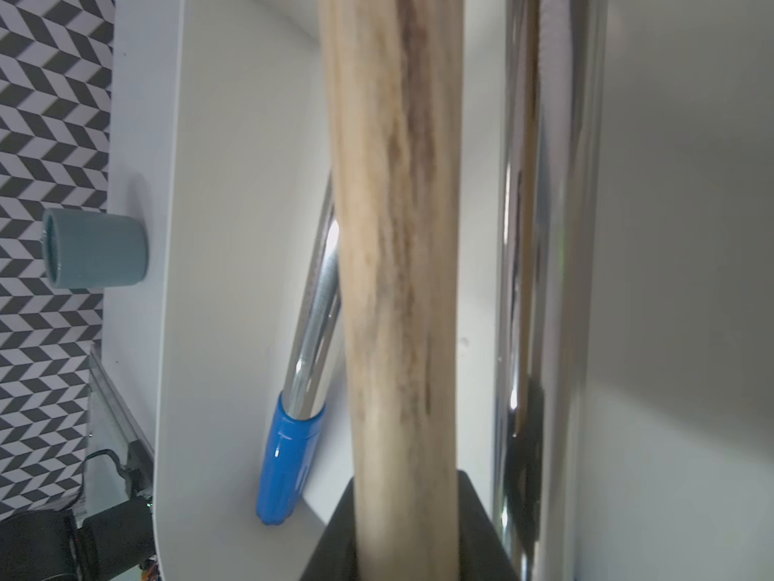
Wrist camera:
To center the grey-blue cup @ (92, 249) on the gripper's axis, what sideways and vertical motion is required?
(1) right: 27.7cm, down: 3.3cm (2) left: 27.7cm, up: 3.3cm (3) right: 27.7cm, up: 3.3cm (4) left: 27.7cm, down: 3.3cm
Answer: (4) left: 27.7cm, down: 3.3cm
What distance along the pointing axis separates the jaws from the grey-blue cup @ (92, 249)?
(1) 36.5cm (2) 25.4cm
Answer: (2) 25.4cm
